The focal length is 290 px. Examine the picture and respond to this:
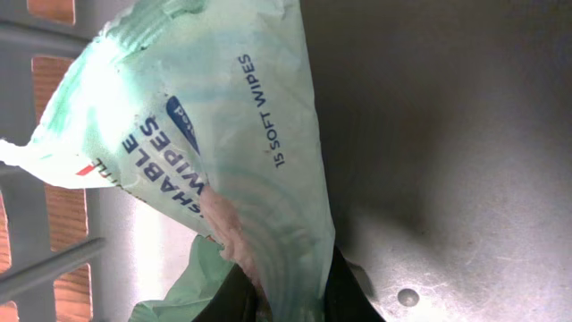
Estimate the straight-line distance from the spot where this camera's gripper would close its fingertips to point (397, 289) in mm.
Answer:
39

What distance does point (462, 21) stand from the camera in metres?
0.08

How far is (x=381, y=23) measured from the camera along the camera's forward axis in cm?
8.4

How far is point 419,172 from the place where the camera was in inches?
3.51

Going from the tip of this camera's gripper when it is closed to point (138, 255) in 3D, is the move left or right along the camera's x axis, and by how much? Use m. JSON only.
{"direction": "left", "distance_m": 0.066}

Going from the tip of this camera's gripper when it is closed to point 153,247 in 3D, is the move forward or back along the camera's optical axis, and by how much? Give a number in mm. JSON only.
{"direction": "forward", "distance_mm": 30}

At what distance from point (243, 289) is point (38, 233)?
0.07 m

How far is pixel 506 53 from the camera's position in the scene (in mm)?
77

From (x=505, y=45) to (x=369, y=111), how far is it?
3.9 centimetres

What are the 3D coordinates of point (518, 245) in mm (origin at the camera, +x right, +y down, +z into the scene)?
(69, 25, 85)

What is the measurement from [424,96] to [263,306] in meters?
0.07

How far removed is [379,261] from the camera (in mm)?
97

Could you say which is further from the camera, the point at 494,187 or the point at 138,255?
the point at 138,255

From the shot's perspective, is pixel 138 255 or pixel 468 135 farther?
pixel 138 255

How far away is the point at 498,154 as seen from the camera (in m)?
0.08

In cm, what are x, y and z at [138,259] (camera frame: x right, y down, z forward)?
(-6.7, 4.4, 12.9)

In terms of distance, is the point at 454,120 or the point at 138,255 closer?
the point at 454,120

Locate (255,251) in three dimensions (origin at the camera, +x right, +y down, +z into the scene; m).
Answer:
(-0.008, 0.022, 0.069)

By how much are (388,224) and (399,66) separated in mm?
50

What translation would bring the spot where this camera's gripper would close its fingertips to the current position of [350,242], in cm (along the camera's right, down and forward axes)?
(2.2, -0.6, 0.4)

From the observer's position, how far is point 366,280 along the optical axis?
10.0 cm

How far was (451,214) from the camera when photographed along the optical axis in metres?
0.09

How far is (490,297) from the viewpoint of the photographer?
0.09 metres

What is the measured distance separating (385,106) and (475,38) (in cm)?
2.9

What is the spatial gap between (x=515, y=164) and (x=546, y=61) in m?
0.03
